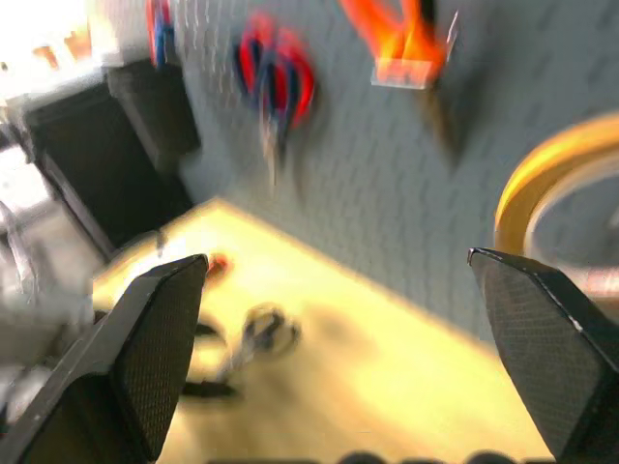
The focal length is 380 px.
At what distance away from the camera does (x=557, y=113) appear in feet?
0.61

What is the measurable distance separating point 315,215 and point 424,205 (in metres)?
0.16

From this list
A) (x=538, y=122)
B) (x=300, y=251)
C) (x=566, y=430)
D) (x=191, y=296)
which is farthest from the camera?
(x=300, y=251)

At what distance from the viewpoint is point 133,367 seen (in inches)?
2.58

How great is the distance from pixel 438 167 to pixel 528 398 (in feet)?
0.68

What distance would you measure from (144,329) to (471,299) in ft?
1.00

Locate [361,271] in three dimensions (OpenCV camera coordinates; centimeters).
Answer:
(6.5, 4.4, 42.8)

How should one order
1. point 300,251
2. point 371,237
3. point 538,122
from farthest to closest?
point 300,251, point 371,237, point 538,122

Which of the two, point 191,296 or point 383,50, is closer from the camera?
point 191,296

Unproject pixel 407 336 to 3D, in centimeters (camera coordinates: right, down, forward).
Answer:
(9.8, 9.9, 35.7)

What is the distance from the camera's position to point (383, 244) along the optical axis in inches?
14.57

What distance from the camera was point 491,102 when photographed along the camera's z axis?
20.6cm

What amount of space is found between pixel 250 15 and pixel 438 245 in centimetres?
24.5

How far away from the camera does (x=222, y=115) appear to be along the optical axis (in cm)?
46.8

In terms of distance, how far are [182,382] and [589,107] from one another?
0.676 feet

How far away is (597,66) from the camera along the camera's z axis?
0.536 feet

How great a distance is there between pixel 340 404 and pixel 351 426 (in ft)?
0.07

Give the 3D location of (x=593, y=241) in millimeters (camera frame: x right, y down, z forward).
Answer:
(163, 5, 211)

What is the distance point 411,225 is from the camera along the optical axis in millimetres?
323

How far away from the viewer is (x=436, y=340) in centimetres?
34.6

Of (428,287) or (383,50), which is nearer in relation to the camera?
(383,50)

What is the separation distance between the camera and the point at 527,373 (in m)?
0.08

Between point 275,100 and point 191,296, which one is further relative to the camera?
point 275,100
